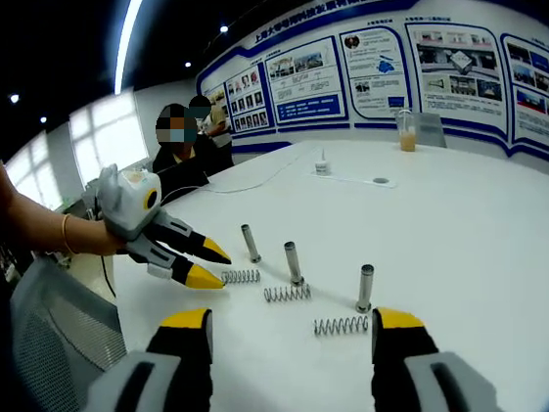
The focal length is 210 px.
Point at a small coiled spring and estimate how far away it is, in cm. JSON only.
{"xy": [273, 295], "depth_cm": 22.9}
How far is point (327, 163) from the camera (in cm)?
56.1
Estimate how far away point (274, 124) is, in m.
2.951
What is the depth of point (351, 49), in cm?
162.8
